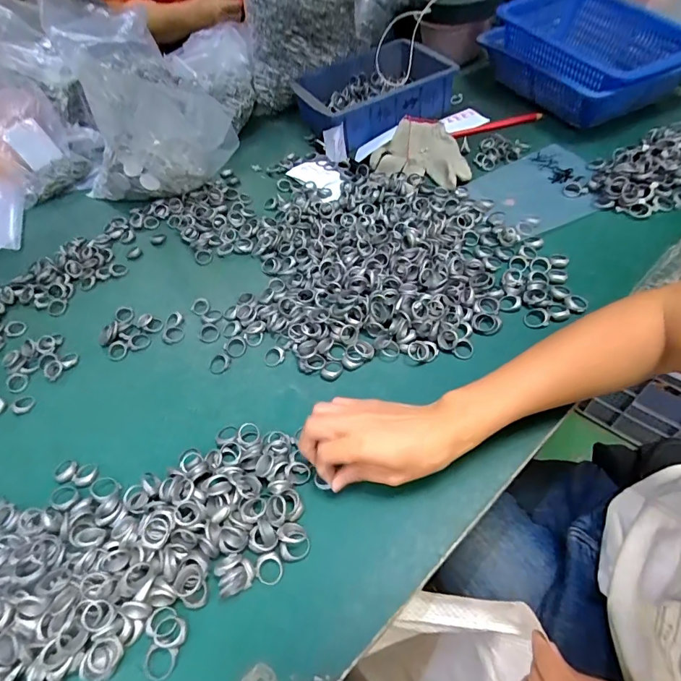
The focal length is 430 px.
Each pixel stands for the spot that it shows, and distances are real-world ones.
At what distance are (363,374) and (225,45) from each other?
0.715 m

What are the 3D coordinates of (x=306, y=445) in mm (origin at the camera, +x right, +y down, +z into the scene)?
(-28, 86, 349)

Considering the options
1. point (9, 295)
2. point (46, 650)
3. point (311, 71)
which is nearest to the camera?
point (46, 650)

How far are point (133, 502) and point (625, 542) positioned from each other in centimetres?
44.4

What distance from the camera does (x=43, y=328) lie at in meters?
0.553

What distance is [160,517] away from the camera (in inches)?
13.95

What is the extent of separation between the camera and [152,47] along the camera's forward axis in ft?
2.756

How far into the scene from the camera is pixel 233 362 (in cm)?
47.7

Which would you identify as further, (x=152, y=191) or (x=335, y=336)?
(x=152, y=191)

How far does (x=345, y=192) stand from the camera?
62.8cm

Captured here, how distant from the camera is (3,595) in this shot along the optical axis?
32.7 centimetres

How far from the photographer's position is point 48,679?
30.9cm

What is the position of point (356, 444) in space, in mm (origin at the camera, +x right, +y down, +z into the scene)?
(12, 81, 331)

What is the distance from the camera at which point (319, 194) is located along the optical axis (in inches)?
25.56

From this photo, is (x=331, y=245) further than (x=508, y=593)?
Yes

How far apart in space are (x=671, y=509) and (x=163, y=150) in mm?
754

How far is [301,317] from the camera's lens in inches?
18.98

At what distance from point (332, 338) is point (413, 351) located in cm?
8.9

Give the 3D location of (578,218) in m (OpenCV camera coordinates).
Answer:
(0.302, -0.154, 0.540)

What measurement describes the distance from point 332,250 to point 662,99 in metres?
0.605

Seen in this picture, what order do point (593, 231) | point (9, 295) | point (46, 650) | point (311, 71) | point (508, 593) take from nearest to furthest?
point (46, 650) → point (508, 593) → point (593, 231) → point (9, 295) → point (311, 71)

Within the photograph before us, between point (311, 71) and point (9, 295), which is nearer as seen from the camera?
point (9, 295)

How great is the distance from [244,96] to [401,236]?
19.77 inches
